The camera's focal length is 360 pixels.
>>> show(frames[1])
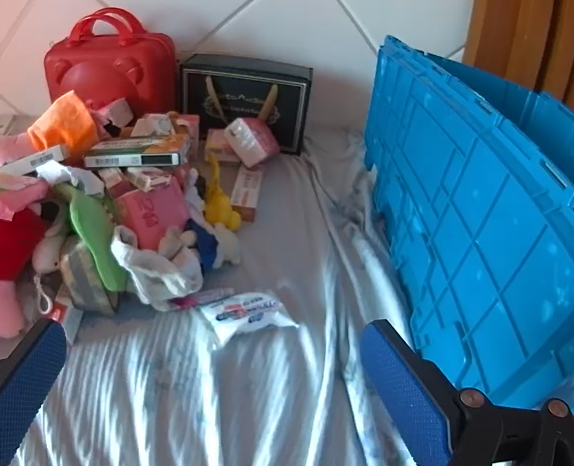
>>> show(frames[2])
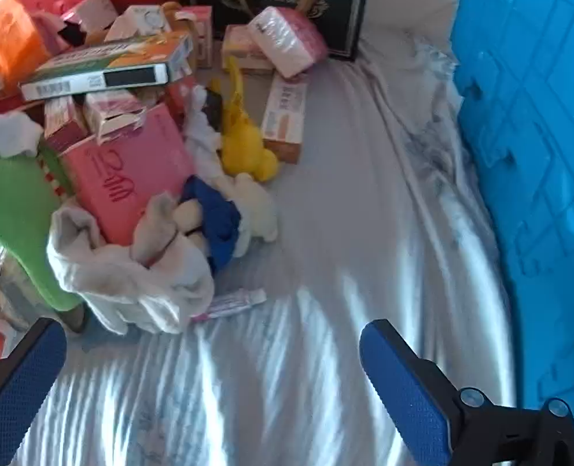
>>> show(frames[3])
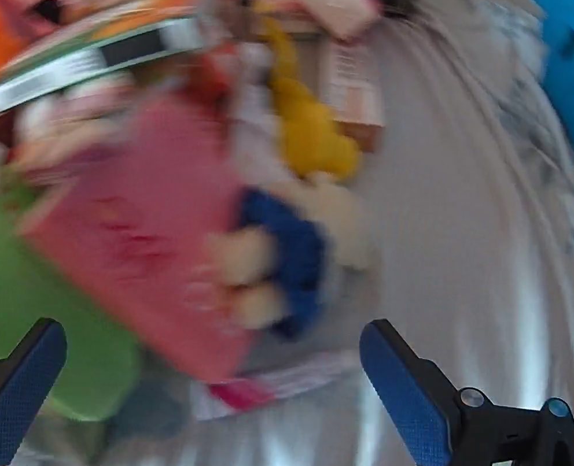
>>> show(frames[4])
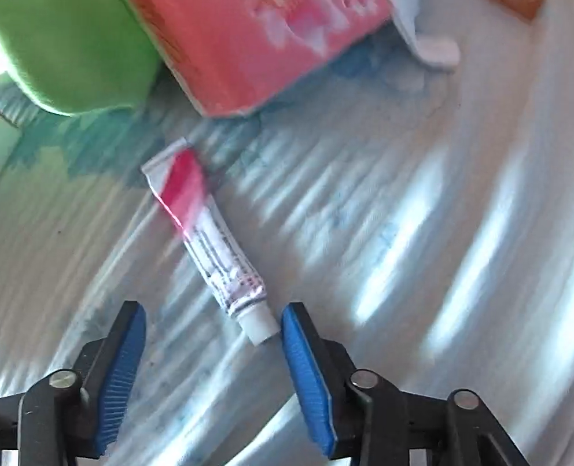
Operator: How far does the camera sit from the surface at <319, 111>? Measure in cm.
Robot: 16.4 centimeters
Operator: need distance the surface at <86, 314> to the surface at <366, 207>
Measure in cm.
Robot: 13.8 centimeters
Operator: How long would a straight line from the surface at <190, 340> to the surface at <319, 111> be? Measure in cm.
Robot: 12.0 centimeters
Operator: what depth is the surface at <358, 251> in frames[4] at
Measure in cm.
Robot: 14.9 centimeters
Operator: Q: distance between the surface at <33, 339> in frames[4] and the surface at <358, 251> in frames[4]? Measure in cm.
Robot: 16.7 centimeters
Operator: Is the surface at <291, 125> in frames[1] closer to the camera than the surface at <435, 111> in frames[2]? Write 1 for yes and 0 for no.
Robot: 0
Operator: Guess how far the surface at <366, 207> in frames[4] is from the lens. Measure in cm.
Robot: 15.2 centimeters
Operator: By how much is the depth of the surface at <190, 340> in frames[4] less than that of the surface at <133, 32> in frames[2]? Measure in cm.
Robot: 18.7 centimeters
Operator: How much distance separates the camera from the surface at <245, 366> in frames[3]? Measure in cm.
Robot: 21.5 centimeters
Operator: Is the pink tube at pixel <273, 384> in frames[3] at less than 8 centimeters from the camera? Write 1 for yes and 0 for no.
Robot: 0
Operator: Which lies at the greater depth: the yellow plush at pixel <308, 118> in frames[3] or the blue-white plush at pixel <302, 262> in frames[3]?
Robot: the yellow plush
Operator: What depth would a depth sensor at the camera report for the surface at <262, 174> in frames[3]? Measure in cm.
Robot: 22.7 centimeters
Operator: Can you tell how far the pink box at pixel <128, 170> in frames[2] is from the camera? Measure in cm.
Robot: 24.8 centimeters
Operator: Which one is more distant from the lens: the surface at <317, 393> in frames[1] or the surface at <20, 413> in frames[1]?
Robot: the surface at <317, 393> in frames[1]
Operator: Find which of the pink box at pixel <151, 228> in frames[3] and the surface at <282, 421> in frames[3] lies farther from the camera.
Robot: the surface at <282, 421> in frames[3]
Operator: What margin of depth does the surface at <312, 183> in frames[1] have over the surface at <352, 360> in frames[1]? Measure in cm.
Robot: 31.3 centimeters
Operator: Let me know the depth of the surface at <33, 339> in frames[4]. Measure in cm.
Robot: 14.6 centimeters
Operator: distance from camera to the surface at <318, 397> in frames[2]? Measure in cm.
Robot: 28.0 centimeters
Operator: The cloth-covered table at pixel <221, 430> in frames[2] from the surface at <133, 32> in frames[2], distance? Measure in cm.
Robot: 41.4 centimeters
